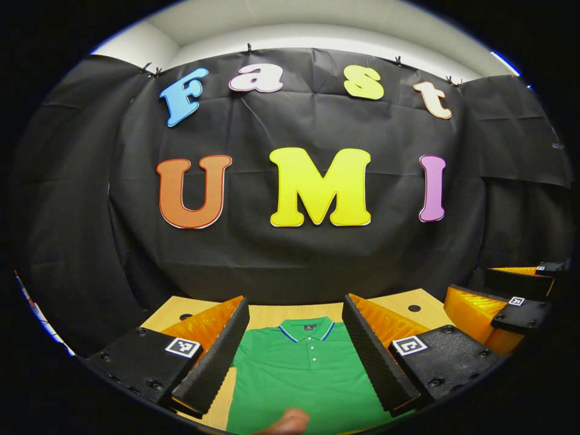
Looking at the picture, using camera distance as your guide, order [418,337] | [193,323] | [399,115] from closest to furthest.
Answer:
[418,337] → [193,323] → [399,115]

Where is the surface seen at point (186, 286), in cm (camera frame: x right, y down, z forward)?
(-41.6, 30.5, 64.5)

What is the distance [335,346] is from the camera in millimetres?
399

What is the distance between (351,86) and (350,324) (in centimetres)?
93.5

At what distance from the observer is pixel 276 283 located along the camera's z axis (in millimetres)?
653

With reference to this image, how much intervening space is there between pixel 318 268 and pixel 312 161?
0.426 meters

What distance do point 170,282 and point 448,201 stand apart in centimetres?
123.1

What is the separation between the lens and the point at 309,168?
0.639m

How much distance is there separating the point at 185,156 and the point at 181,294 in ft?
2.070

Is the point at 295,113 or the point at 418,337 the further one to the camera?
the point at 295,113

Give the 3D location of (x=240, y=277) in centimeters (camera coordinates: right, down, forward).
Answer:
(-17.9, 24.4, 64.9)

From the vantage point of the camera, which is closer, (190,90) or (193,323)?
(193,323)

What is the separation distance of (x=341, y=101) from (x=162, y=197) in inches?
33.12

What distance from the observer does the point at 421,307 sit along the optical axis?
529 millimetres

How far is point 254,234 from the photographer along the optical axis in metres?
0.641

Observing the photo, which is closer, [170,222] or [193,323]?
[193,323]

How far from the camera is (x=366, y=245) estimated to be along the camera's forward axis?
64.8 centimetres

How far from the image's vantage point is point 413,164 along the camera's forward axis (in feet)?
2.024

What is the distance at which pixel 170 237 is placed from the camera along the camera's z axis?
0.640m

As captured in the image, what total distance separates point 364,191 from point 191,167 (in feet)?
2.122

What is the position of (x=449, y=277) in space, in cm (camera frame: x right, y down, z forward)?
(73.6, 31.4, 62.5)

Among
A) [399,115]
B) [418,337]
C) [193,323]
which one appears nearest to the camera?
[418,337]

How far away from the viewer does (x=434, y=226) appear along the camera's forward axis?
2.064 feet
